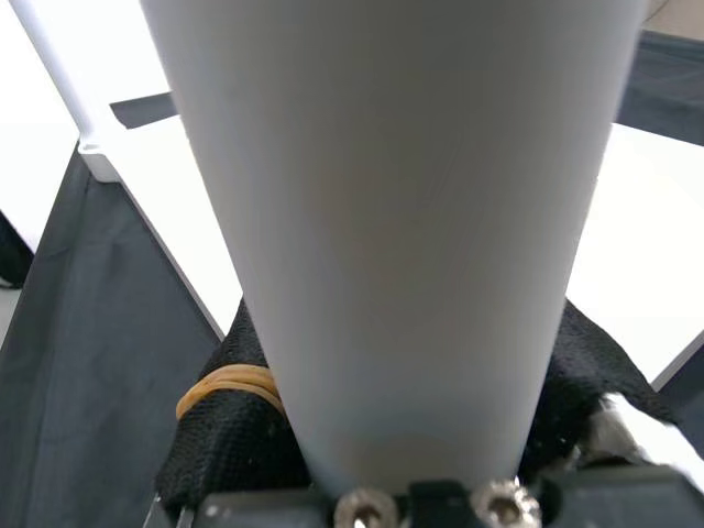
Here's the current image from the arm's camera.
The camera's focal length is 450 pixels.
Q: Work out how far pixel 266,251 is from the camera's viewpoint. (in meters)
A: 0.05 m
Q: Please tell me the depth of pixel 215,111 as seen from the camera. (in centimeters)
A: 4 cm
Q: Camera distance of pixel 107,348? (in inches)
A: 11 in
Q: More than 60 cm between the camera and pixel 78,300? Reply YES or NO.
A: NO
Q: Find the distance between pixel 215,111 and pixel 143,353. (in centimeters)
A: 25 cm
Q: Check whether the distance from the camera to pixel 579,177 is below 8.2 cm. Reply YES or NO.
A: YES
